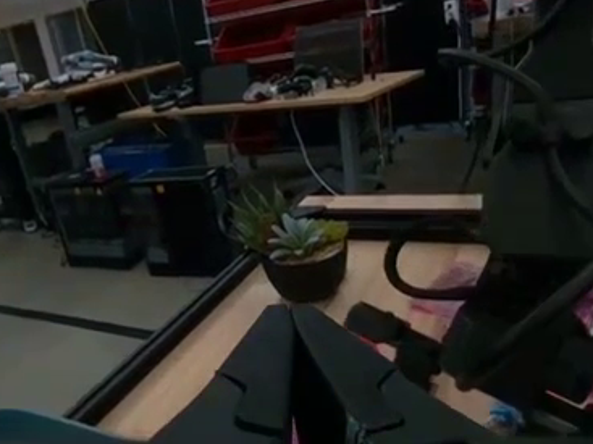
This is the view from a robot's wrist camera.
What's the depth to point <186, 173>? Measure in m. 2.572
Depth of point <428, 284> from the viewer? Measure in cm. 60.8
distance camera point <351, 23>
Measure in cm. 328.1
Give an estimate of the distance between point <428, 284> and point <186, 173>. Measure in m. 2.108
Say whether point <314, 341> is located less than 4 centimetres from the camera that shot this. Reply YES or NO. NO
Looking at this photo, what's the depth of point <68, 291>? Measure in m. 2.712
